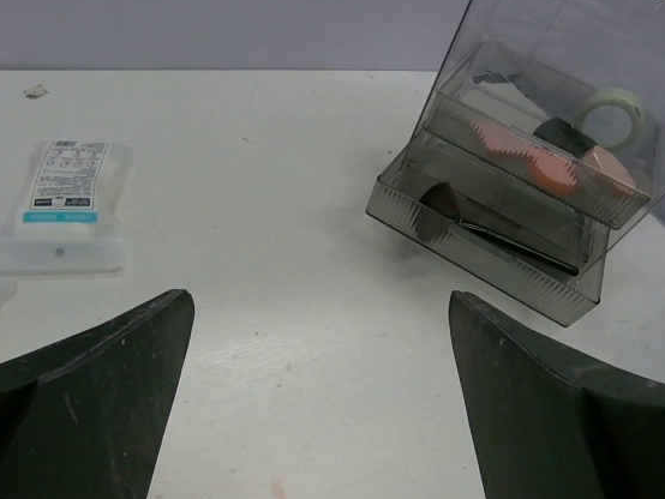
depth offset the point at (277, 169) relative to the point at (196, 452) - 0.235 meters
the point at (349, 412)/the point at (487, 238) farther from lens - The point at (487, 238)
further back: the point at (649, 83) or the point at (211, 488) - The point at (649, 83)
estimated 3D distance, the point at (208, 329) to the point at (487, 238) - 0.305 meters
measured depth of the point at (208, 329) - 0.435 meters
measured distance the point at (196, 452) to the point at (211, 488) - 0.030 meters
